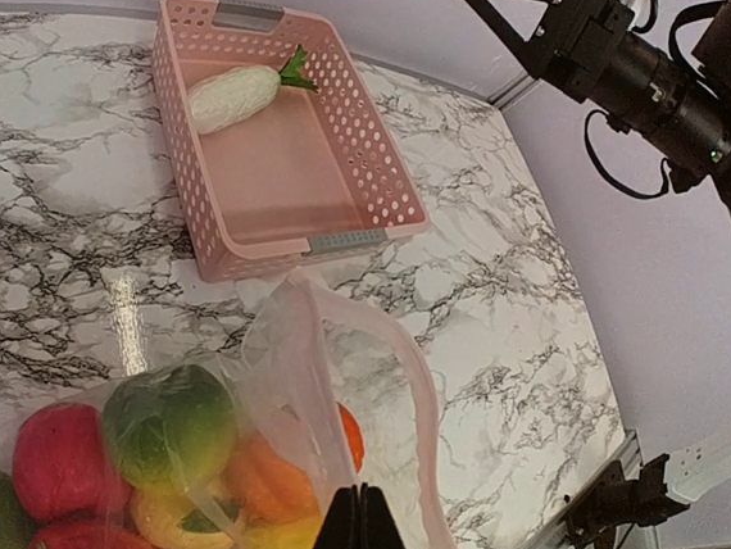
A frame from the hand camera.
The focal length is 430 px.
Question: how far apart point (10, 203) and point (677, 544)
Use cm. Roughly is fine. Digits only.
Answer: 111

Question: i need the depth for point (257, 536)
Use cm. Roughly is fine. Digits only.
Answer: 20

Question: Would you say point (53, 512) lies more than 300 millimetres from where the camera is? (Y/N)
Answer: N.

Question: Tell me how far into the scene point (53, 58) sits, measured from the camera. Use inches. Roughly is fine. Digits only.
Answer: 13

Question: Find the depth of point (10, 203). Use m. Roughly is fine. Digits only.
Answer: 0.26

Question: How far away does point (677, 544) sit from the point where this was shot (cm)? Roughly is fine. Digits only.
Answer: 58

